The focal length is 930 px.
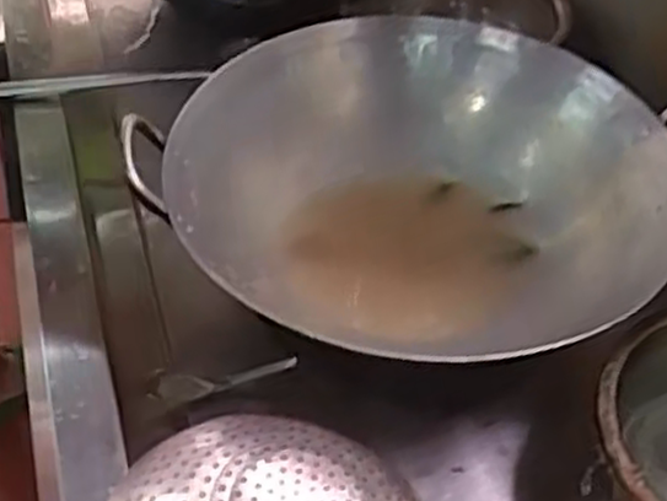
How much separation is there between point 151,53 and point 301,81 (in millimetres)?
493

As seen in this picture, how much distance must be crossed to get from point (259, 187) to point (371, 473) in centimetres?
39.1

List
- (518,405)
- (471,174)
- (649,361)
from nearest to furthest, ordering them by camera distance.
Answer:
(649,361)
(518,405)
(471,174)

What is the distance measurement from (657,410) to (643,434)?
0.026 metres

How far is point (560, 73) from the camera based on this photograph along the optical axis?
1.075 metres

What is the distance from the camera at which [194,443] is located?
761 millimetres

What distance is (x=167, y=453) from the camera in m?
0.767

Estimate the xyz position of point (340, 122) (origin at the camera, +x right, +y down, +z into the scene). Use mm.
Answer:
(8, -146, 1075)

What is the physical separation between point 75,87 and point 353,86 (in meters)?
0.355

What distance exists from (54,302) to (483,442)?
47.5 cm

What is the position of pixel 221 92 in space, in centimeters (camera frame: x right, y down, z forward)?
(-12.2, -17.1, 101.9)

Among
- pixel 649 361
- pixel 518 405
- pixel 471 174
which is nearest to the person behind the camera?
pixel 649 361

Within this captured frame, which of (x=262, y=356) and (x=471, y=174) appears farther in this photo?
(x=471, y=174)

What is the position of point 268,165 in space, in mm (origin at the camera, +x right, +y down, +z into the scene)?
(-73, -95, 1047)

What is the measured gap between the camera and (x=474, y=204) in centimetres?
107.0

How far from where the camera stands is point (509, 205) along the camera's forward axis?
105.7cm

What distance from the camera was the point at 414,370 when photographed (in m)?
0.953

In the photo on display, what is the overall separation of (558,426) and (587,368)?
0.067 metres

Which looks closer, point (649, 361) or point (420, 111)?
point (649, 361)

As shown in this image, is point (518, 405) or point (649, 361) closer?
point (649, 361)

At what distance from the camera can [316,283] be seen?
962 millimetres

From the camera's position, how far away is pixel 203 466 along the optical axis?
729 millimetres

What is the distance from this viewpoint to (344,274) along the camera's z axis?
0.984 meters
